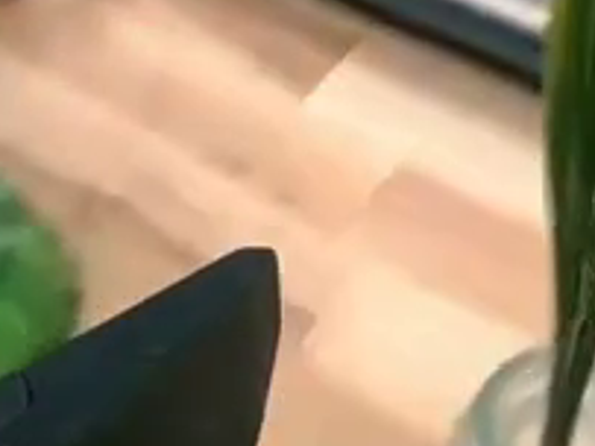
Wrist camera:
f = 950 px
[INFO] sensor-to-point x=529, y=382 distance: 21.2 cm
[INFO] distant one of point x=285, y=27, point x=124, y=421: Point x=285, y=27
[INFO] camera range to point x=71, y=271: 38.0 cm
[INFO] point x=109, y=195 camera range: 40.9 cm
